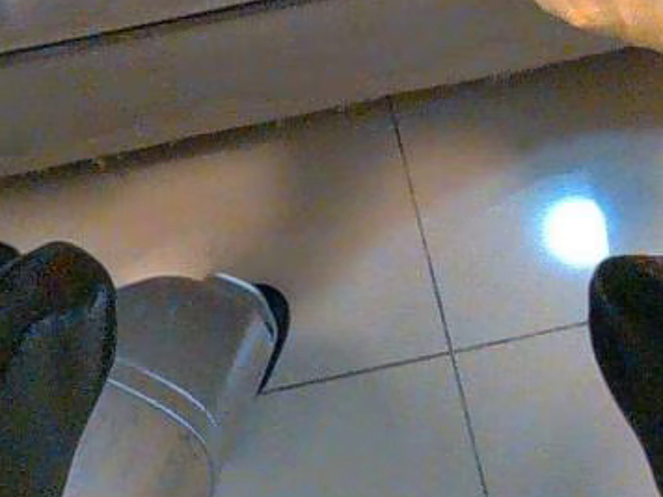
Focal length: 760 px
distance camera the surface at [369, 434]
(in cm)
around 69.1 centimeters
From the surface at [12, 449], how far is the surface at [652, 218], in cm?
around 73.6 centimeters
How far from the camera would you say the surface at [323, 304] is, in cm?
around 70.6 centimeters
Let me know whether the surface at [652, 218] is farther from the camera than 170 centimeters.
no
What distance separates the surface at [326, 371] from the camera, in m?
around 0.699 meters
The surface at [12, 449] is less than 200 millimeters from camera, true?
yes
